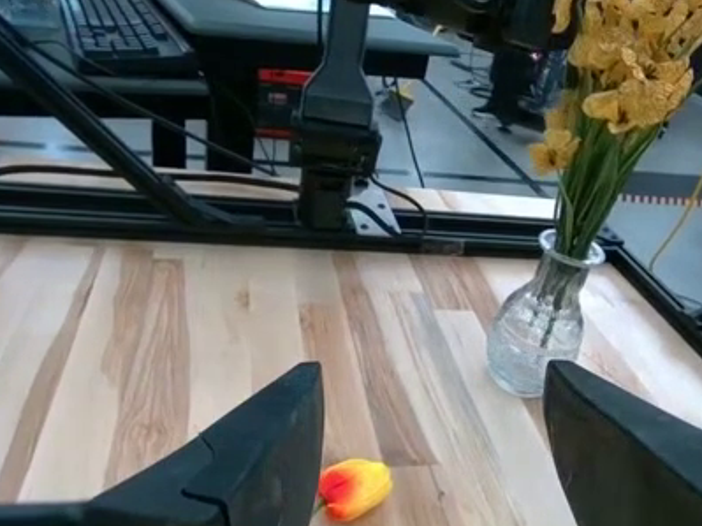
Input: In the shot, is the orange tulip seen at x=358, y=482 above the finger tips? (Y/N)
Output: N
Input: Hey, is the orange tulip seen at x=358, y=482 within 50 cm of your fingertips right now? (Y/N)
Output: Y
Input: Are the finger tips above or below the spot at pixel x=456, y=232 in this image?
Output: below
